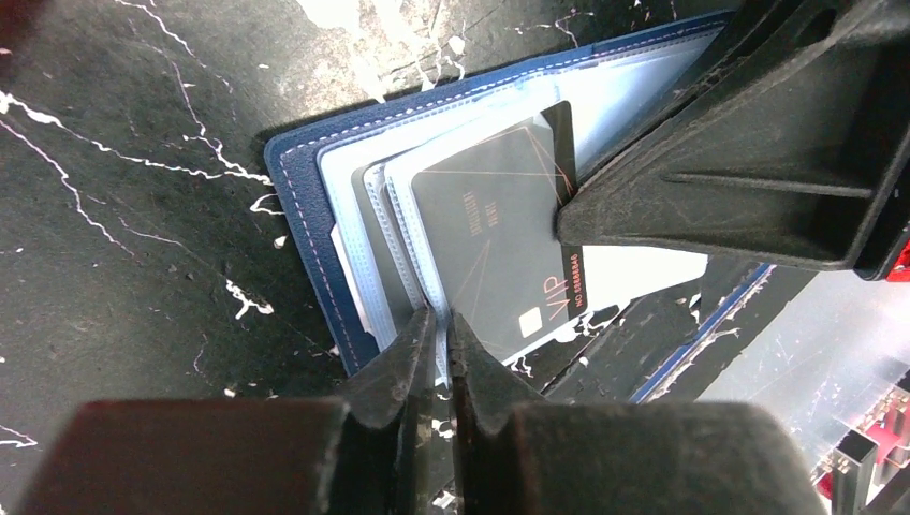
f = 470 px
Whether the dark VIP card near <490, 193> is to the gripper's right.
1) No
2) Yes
2) Yes
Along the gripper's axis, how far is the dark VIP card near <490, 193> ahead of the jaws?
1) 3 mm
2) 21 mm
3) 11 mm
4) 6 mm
2) 21 mm
